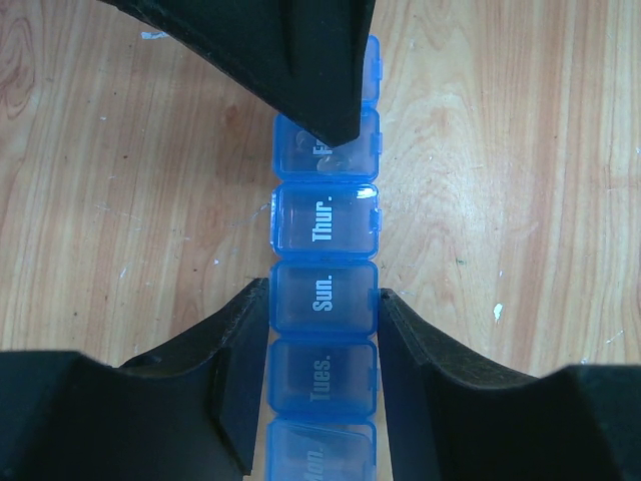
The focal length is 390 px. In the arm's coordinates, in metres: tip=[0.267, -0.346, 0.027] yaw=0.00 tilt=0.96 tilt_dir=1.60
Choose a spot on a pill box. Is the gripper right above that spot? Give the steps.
Pill box: at (324, 226)
Going straight down, the gripper lands at: (324, 292)
Gap right in the picture ≈ 0.000 m
Gap up in the picture ≈ 0.023 m
Picture right, in the arm's axes = (cos(yaw), sin(yaw)) = (cos(0.00), sin(0.00)) = (1.000, 0.000)
Picture up, in the arm's axes = (-sin(yaw), cos(yaw)) = (0.000, 1.000)
Move = gap right × picture right + gap up × picture up = 0.000 × (1.000, 0.000) + 0.023 × (0.000, 1.000) = (0.000, 0.023) m
Target = tip + move = (0.267, -0.346) + (0.000, 0.023) = (0.267, -0.323) m
Distance to move = √(0.000² + 0.023²) = 0.023 m
Lined up (within 0.02 m)? 0.023 ≥ 0.02, so no
